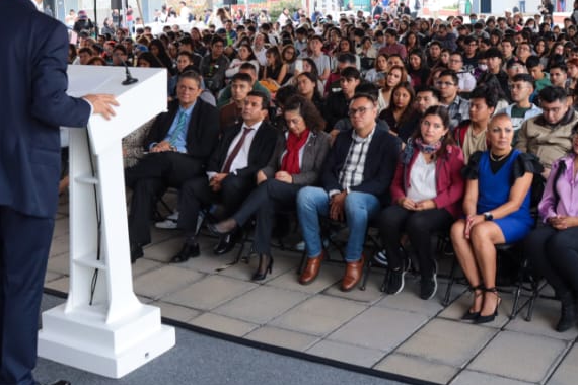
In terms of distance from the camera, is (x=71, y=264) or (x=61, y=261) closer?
(x=71, y=264)

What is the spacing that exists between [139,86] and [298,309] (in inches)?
60.0

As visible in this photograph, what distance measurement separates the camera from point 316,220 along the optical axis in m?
4.79

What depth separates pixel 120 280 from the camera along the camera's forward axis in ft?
11.5

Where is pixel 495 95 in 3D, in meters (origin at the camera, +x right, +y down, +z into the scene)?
(1.24, -0.58, 5.17)

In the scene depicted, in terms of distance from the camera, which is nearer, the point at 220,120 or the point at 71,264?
the point at 71,264

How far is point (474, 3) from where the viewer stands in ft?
129

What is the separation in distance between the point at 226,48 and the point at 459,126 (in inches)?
263

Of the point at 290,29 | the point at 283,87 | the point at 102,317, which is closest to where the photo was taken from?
the point at 102,317

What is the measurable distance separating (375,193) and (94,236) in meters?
1.70

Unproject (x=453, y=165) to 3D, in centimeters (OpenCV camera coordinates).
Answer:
(86, -14, 450)

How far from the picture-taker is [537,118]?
5130 mm

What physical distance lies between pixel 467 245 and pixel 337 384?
115 centimetres

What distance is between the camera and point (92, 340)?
3552 mm

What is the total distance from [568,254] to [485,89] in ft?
4.66

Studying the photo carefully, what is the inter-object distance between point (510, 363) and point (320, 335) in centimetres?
84

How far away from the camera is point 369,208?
4634mm

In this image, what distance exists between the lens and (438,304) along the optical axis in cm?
438

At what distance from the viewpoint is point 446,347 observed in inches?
151

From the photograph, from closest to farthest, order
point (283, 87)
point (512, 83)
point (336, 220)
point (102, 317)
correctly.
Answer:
point (102, 317) → point (336, 220) → point (512, 83) → point (283, 87)

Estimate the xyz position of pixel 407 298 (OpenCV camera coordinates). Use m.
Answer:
(0.60, 0.53, 4.48)

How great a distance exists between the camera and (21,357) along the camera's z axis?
3.14m

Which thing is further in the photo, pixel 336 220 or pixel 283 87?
pixel 283 87
